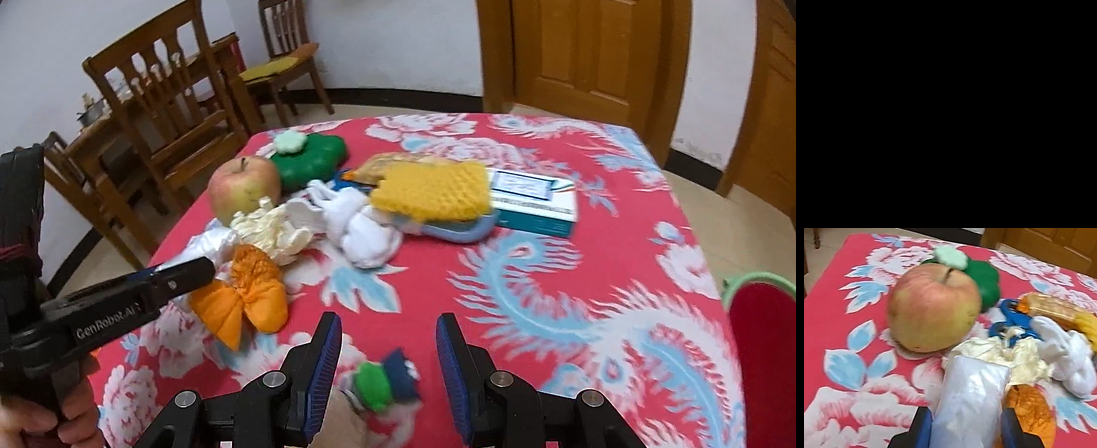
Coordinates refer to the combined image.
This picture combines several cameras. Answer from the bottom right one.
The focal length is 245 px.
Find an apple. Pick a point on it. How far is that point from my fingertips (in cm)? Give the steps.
Where the fingertips would meet: at (968, 415), depth ≈ 13.1 cm
Apple: at (934, 310), depth ≈ 16.0 cm
Forward = object depth - fingertip depth = 16.0 - 13.1 = 2.9 cm
Right of the fingertips ≈ -2.2 cm
Down from the fingertips ≈ -6.2 cm
Distance = √(forward² + right² + down²) = √(2.9² + (-2.2)² + (-6.2)²) = 7.2 cm
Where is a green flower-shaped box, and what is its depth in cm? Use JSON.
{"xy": [986, 279], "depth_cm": 25.1}
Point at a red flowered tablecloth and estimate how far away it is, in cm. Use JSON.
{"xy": [822, 391], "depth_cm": 15.9}
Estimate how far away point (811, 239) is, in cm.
131.1
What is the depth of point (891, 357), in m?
0.193
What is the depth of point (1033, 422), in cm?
13.2
